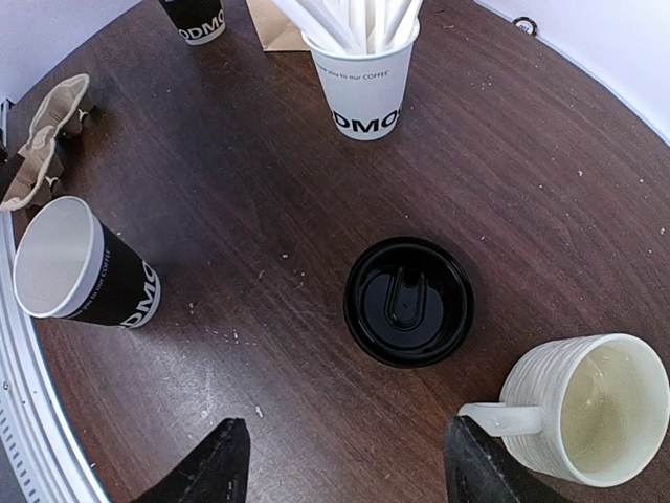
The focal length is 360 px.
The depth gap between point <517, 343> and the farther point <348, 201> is 5.5 cm.
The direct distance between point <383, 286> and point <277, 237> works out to 10.3 cm.
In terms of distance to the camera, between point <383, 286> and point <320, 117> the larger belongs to point <320, 117>.
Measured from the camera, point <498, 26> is 37.6 cm away.
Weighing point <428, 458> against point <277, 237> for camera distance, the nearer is point <428, 458>.
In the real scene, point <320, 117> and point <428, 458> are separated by 31.3 cm, point to point.
